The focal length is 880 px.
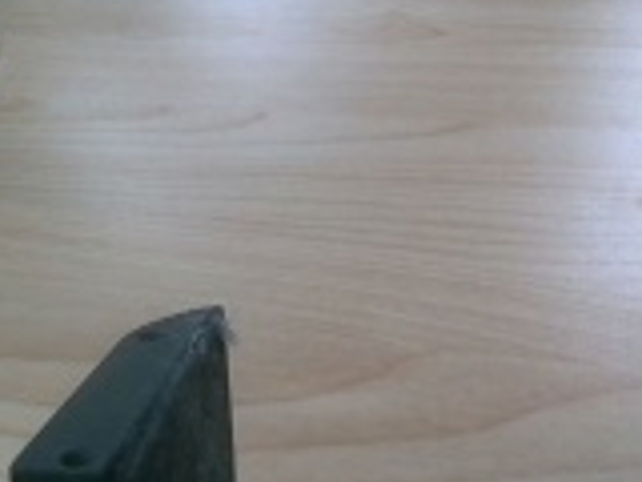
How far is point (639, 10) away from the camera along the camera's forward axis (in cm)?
31.6

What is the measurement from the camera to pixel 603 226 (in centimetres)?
22.0

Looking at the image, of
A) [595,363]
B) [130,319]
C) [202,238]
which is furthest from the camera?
[202,238]

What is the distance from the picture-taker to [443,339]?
0.196 meters

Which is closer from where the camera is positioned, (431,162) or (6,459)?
(6,459)

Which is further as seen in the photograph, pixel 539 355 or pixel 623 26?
pixel 623 26

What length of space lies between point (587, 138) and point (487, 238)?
0.183ft

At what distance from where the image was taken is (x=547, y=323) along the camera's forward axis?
0.640 feet

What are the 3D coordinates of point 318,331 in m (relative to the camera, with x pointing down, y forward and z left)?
(0.021, 0.203, 0.000)

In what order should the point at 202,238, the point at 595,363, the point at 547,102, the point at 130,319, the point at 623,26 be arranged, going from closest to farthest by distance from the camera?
1. the point at 595,363
2. the point at 130,319
3. the point at 202,238
4. the point at 547,102
5. the point at 623,26

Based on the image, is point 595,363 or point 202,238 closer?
point 595,363

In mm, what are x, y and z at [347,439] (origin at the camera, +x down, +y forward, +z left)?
(41, 176, -6)

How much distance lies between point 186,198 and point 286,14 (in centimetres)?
11.9

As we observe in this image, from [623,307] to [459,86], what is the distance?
0.113 metres

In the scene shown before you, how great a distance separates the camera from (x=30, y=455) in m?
0.071

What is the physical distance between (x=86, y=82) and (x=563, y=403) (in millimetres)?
210

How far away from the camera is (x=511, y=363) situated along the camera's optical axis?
0.187 metres

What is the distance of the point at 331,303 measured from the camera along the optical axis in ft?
0.688

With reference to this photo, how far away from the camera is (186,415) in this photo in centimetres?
8.6

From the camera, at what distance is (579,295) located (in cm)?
20.1

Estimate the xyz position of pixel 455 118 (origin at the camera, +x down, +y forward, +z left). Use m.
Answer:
(-0.037, 0.270, -0.042)

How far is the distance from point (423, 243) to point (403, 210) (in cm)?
1.6

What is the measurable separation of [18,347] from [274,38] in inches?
6.32
